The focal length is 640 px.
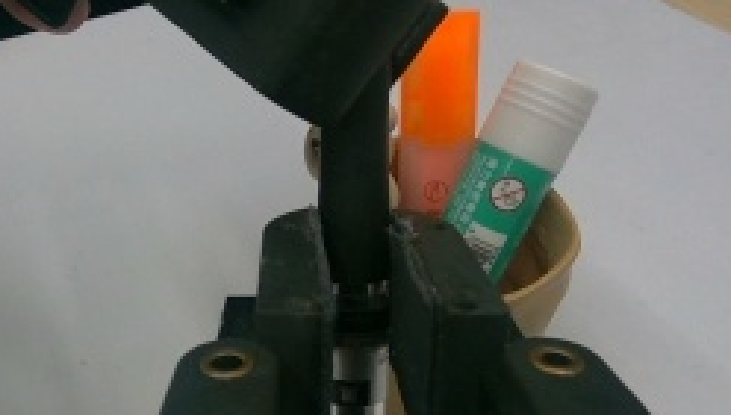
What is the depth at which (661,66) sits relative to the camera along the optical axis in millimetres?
402

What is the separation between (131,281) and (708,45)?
0.37 meters

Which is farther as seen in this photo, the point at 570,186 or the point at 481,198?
the point at 570,186

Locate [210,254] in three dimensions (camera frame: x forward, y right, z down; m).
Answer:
(0.284, -0.070, 0.021)

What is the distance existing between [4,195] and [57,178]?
0.03m

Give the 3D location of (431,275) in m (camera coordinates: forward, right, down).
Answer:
(0.083, 0.008, 0.009)

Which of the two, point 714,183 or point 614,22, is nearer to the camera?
point 714,183

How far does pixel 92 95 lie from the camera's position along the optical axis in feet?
1.25

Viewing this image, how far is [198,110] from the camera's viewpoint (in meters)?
0.37

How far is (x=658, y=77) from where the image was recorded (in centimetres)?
39.3

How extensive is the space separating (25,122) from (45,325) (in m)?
0.16

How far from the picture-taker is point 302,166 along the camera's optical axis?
0.33 m

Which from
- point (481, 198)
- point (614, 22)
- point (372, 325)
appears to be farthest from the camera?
point (614, 22)

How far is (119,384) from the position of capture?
0.23m

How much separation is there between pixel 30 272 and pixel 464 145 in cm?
20.0

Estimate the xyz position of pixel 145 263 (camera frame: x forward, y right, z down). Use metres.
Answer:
(0.281, -0.099, 0.025)

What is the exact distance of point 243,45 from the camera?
0.07 metres

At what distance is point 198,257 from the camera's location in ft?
0.93

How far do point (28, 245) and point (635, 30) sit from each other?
0.39 meters

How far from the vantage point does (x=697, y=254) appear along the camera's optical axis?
0.949ft

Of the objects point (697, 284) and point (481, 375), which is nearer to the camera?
point (481, 375)

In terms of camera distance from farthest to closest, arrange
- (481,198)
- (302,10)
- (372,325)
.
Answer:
(481,198) → (372,325) → (302,10)

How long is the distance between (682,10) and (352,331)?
489 millimetres
